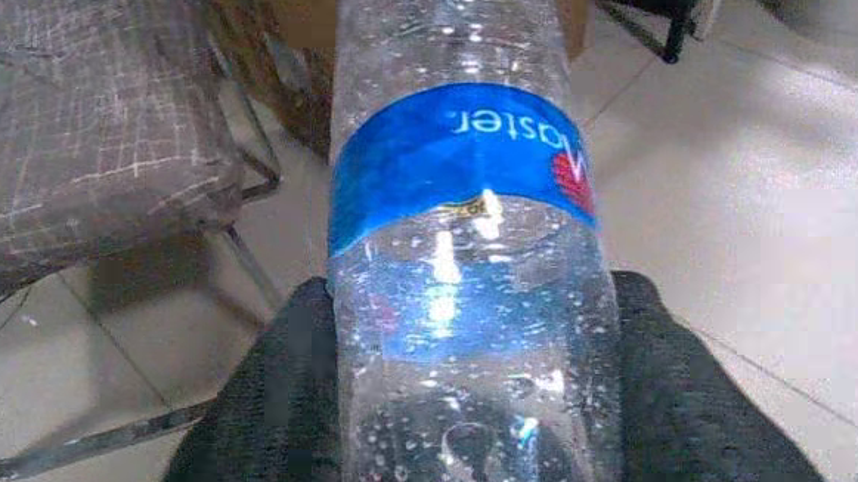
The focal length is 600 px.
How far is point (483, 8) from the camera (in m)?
0.103
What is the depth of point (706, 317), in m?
0.760
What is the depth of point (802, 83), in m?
0.928
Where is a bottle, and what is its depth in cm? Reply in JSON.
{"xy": [468, 275], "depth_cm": 7.6}
